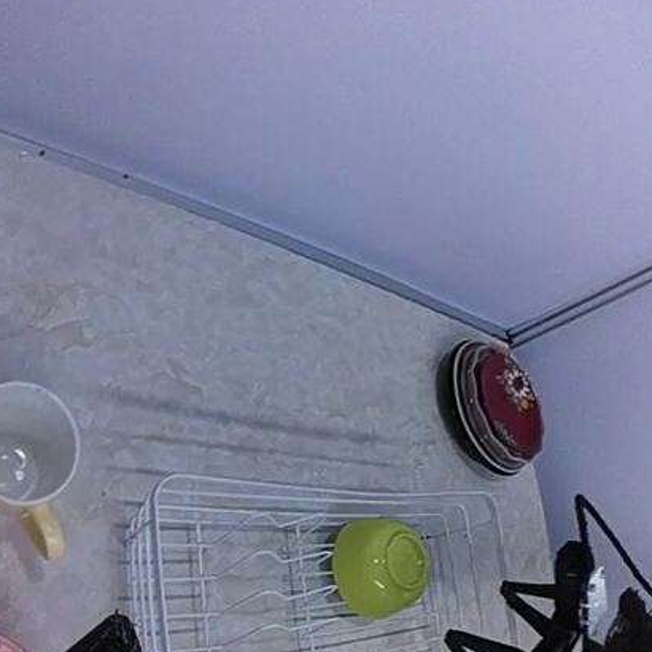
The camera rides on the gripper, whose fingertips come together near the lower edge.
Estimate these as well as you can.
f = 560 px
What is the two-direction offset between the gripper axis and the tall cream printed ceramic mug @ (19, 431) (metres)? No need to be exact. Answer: left: 0.26, then down: 0.11
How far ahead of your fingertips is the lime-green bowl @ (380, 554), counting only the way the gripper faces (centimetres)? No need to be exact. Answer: 33
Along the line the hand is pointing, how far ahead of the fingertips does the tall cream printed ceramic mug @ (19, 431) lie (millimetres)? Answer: 244
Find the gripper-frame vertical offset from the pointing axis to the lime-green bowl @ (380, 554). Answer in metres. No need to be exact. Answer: down: 0.30
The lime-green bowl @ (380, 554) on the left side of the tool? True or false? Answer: false
